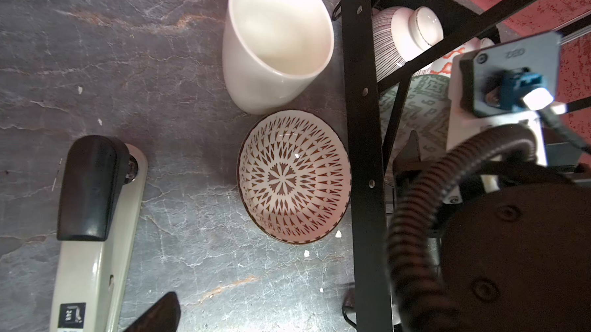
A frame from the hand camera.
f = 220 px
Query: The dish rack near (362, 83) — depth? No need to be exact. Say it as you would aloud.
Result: Two hundred forty-eight millimetres
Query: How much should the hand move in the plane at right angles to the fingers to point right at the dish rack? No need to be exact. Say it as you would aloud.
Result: Eighty-four millimetres right; sixty-three millimetres up
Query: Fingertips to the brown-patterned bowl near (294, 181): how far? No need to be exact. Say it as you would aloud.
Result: One hundred fifty-eight millimetres
